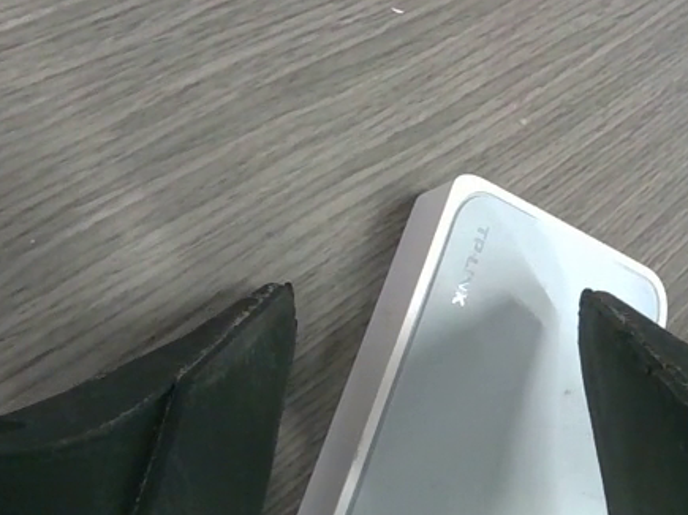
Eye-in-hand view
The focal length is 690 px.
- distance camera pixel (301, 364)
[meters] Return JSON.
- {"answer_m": 0.160}
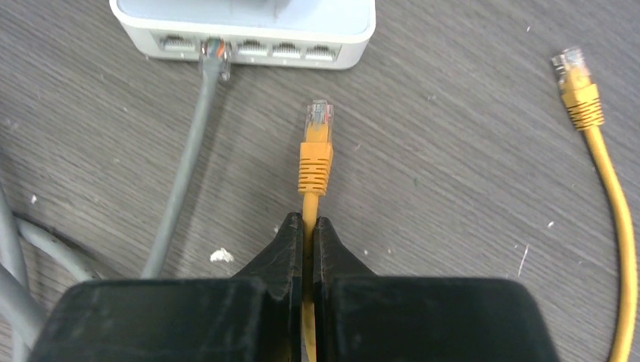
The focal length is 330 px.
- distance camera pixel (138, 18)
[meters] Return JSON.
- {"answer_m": 0.121}
